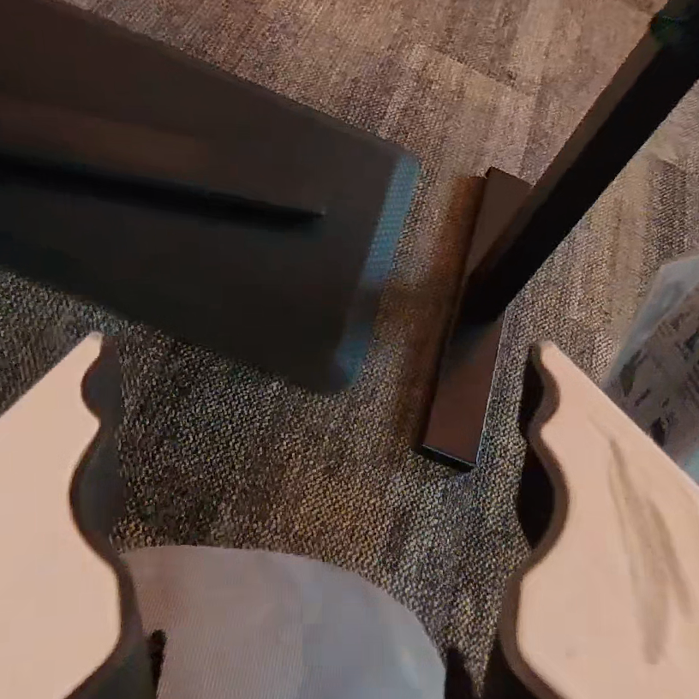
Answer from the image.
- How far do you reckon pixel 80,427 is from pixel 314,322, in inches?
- Around 33.1 in, point to point.
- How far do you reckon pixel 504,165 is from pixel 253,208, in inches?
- Around 19.5 in, point to point.
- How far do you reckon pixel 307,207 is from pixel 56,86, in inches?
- Around 15.7 in, point to point.
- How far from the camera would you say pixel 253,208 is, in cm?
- It's 100.4 cm away.
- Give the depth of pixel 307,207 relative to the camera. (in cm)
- Somewhere near 99.6 cm.
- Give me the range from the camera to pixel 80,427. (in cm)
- Pixel 80,427 sits about 10.1 cm away.
